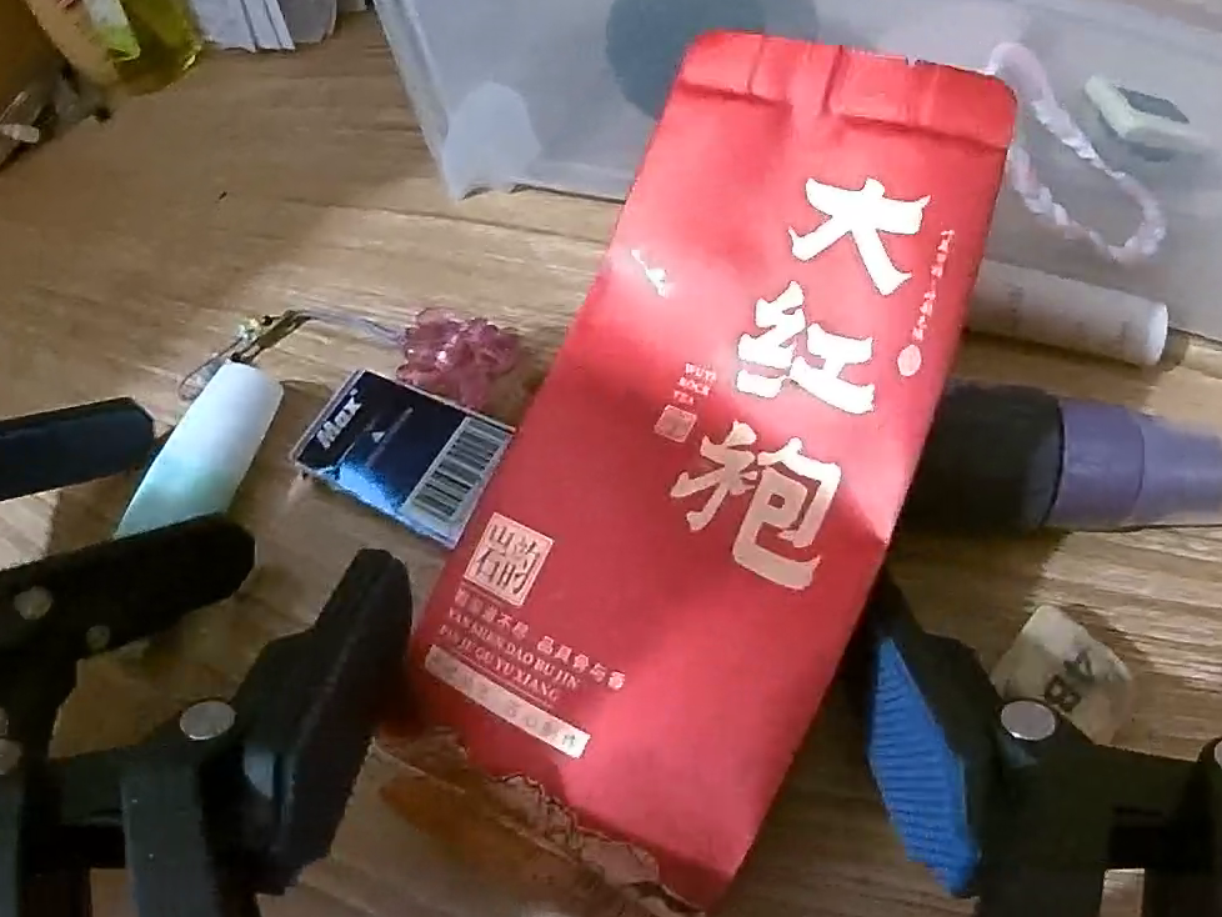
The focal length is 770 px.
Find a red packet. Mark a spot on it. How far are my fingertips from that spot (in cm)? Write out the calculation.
Where the fingertips would meet: pixel (615, 588), depth ≈ 12.9 cm
Red packet: pixel (641, 614), depth ≈ 9.5 cm
Ahead = object depth − fingertip depth = 9.5 − 12.9 = -3.4 cm
Right of the fingertips ≈ 0.3 cm
Down from the fingertips ≈ -0.6 cm
Straight-line distance = √(ahead² + right² + down²) = √((-3.4)² + 0.3² + (-0.6)²) = 3.5 cm
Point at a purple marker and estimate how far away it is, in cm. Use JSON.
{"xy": [1010, 455], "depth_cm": 11.3}
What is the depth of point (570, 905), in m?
0.085
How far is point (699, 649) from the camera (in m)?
0.091
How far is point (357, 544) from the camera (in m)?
0.147
